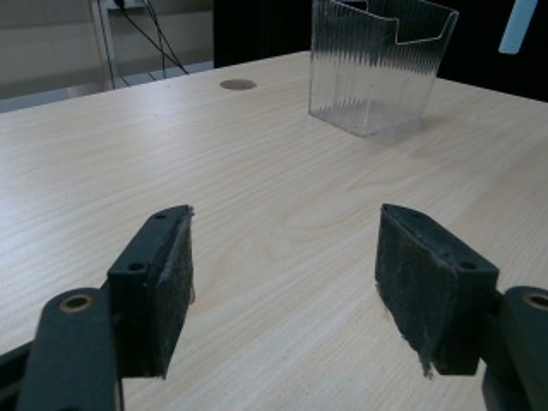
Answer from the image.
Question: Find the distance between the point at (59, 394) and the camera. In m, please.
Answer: about 0.046m

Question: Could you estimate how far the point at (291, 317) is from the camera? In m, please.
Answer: about 0.178m

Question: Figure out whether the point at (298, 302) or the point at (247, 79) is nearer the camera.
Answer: the point at (298, 302)

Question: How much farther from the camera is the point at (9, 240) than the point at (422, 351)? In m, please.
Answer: about 0.127m

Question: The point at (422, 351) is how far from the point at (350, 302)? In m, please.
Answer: about 0.111m

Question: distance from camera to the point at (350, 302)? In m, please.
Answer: about 0.189m

